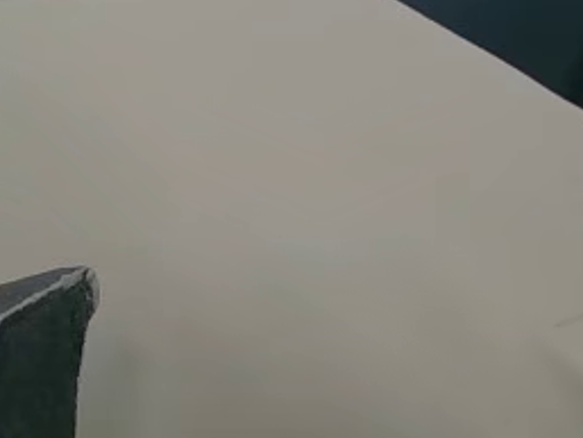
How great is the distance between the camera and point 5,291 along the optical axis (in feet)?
0.288

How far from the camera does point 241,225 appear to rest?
16.3 cm

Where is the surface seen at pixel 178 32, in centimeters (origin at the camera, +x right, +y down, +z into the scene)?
(-2.9, -4.8, 22.9)

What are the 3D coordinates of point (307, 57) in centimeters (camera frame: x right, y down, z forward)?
(0.4, -4.2, 23.1)

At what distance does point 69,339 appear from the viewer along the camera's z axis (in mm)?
91

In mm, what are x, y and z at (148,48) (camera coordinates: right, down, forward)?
(-35, -41, 219)

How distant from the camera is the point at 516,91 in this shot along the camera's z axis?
0.780ft

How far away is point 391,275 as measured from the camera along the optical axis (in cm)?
15.8

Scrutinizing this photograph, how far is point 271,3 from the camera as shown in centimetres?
25.6

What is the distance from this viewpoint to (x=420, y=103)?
0.724ft

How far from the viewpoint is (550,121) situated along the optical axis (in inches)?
8.92

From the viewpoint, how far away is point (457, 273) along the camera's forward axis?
0.162m

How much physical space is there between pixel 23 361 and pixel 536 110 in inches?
7.04
